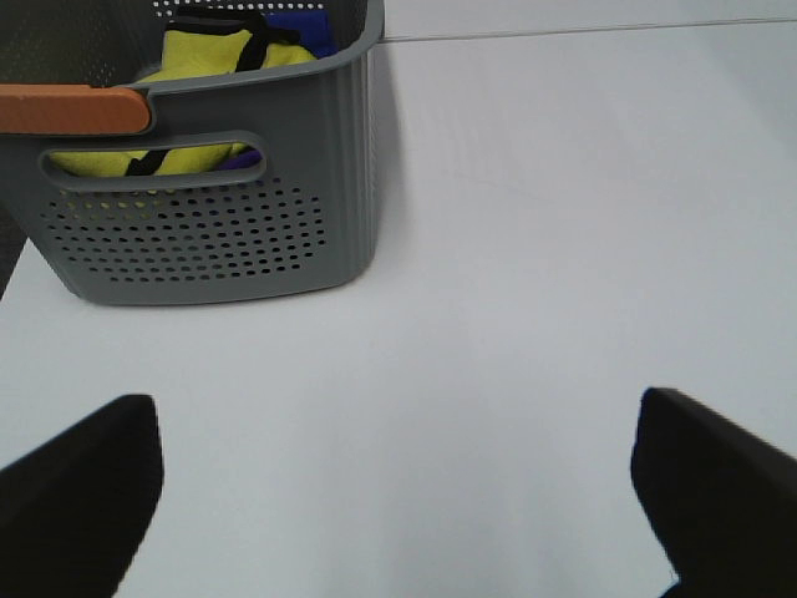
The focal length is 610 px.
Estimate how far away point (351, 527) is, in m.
0.336
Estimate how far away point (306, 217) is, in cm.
37.1
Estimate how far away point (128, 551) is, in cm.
10.8
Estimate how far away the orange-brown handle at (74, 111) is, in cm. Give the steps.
Real span ≈ 2.3 cm
Opposite edges: (74, 135), (75, 85)
Span in the image = √((75 - 74)² + (135 - 85)²) = 50 px
Distance from the camera = focal length × real span / span in the image = 610 × 2.3 / 50 = 28.1 cm
